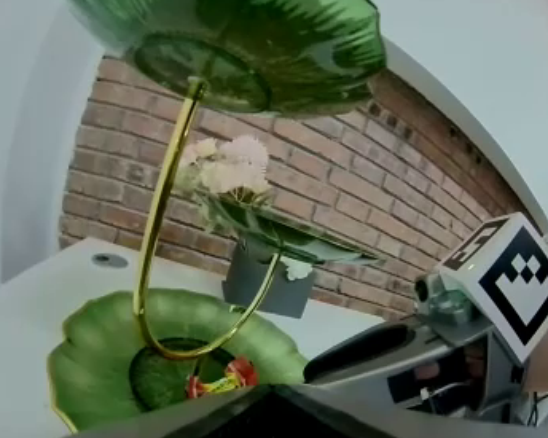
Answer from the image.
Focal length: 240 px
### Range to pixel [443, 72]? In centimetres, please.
Approx. 54.4 cm

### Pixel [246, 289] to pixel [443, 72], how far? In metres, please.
Approx. 0.737 m

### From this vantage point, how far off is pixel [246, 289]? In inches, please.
Approx. 16.1 in

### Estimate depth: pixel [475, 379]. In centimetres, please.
Approx. 11.0 cm

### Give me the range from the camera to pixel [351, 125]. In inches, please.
Approx. 26.3 in

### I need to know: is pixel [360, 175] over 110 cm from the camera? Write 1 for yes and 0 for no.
0

